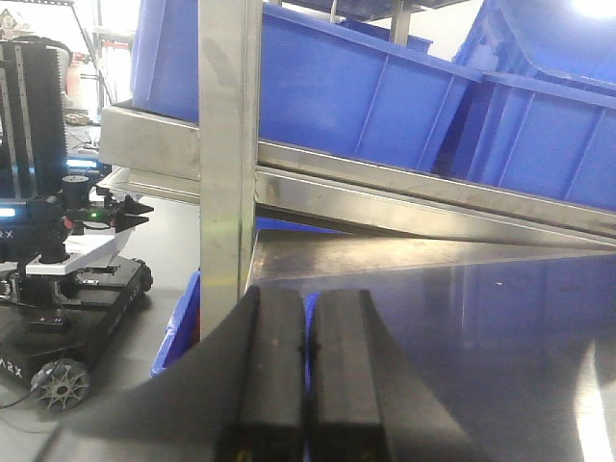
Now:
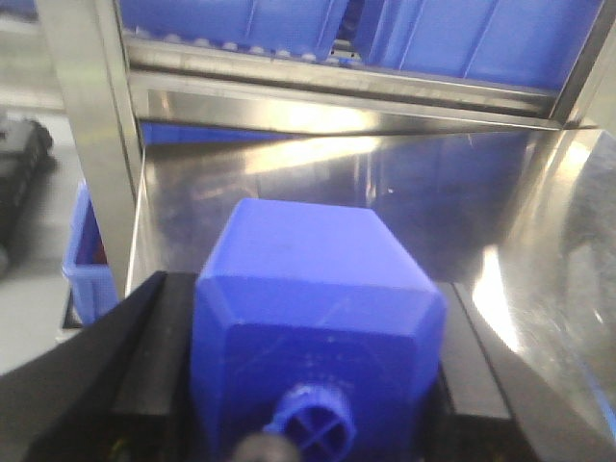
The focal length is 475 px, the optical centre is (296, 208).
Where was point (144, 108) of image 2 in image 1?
[263, 196]
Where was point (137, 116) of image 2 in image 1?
[256, 202]
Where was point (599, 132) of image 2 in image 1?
out of view
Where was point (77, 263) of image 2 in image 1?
[166, 363]
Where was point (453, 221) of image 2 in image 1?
[573, 314]
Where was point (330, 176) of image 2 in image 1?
[433, 266]
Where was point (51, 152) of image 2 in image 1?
[148, 292]
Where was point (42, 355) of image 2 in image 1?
on the gripper
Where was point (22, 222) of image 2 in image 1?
[109, 353]
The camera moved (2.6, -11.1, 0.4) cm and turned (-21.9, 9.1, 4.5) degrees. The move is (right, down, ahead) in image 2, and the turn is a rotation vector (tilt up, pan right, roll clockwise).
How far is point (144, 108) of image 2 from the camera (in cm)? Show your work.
Same point in image 1: (263, 196)
Lens distortion: small
With the camera's turn undone = (263, 196) rotated by (21.9, -9.1, -4.5) degrees = (170, 6)
Parallax in y = 6 - 108 = -102 px
Pixels from centre = 6 - 208 = -202 px
Depth = (focal length · move down - pixels from centre · move ahead) / parallax = (475 · (-11.1) - (-202) · 0.4) / (-102) = (-5272.5 - (-80.8)) / (-102) = -5191.7 / (-102) = 50.9 cm
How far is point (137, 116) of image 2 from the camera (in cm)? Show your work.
Same point in image 1: (256, 202)
Lens distortion: small
With the camera's turn undone = (256, 202) rotated by (21.9, -9.1, -4.5) degrees = (163, 14)
Parallax in y = 14 - 116 = -102 px
Pixels from centre = 14 - 208 = -194 px
Depth = (focal length · move down - pixels from centre · move ahead) / parallax = (475 · (-11.1) - (-194) · 0.4) / (-102) = (-5272.5 - (-77.6)) / (-102) = -5194.9 / (-102) = 50.9 cm
